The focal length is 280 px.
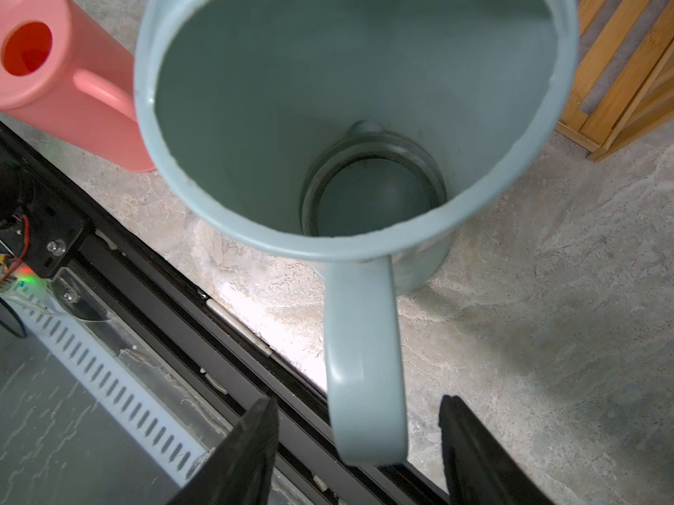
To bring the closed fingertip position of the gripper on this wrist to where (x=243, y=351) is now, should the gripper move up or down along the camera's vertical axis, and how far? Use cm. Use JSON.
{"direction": "down", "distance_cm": 3.7}

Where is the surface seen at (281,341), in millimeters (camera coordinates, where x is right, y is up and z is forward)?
(-52, -79, 273)

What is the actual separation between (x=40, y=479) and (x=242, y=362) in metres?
0.22

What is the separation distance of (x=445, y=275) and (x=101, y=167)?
373 mm

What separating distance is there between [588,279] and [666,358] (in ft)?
0.28

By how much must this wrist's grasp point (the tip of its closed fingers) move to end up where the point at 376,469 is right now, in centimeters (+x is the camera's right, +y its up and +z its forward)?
(2.9, -12.7, 15.1)

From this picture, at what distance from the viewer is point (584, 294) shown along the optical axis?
9.39 inches

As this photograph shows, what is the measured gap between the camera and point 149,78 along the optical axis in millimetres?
73

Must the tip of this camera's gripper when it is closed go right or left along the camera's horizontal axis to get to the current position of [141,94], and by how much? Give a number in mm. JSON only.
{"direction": "left", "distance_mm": 55}

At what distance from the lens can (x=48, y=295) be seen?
309mm

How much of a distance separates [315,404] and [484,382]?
6.00 inches

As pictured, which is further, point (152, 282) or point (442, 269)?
point (152, 282)

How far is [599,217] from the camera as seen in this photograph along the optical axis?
0.24 m

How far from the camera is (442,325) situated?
0.835ft

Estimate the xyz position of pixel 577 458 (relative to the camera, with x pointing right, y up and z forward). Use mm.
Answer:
(204, -163, 229)

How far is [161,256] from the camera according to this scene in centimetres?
31.0

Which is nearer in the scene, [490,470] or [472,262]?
[490,470]

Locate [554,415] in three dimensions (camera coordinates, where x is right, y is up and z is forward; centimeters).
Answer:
(18.7, -13.2, 23.5)

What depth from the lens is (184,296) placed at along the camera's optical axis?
28.9cm

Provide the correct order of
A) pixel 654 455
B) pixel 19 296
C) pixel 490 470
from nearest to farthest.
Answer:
pixel 490 470 → pixel 654 455 → pixel 19 296

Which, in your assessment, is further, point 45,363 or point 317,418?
point 45,363

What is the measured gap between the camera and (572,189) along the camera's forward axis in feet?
0.81

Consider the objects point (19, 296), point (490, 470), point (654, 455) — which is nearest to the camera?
point (490, 470)

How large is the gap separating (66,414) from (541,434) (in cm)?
44.4

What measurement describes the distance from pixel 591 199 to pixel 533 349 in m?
0.14

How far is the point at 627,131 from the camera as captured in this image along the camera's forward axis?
0.714 feet

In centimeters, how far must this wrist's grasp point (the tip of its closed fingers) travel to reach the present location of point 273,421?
2.8
